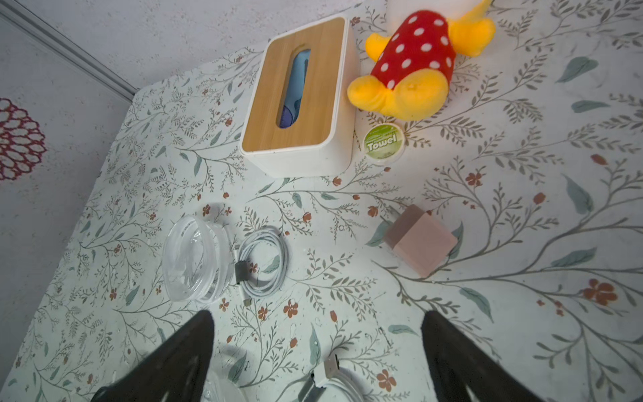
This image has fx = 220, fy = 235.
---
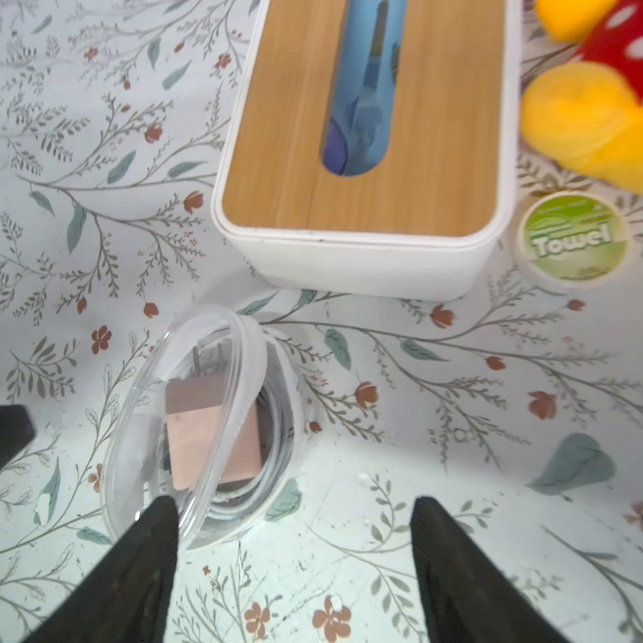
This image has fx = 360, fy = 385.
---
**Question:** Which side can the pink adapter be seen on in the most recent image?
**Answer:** left

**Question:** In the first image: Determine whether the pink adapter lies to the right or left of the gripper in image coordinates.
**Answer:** right

